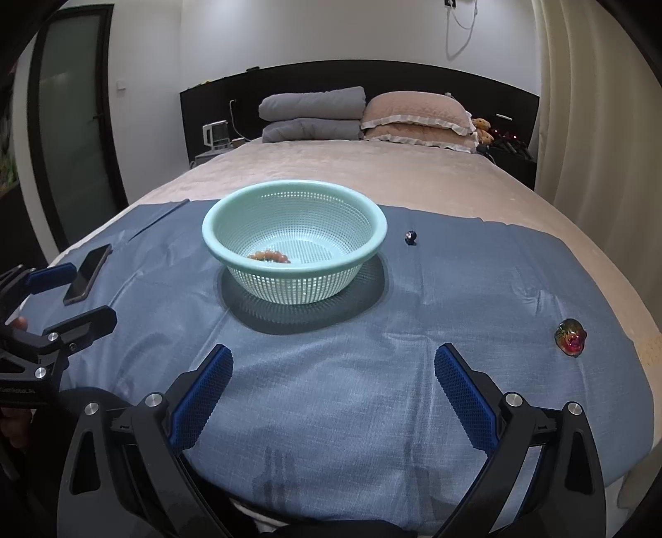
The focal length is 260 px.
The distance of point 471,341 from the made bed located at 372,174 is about 22.1 in.
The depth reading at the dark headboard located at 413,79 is 50.3 in.
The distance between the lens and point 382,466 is 5.4 in.
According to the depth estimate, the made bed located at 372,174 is 26.0 in from the camera.
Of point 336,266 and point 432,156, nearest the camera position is point 336,266.
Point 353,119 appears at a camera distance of 50.0 in.
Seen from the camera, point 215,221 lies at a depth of 10.4 in.
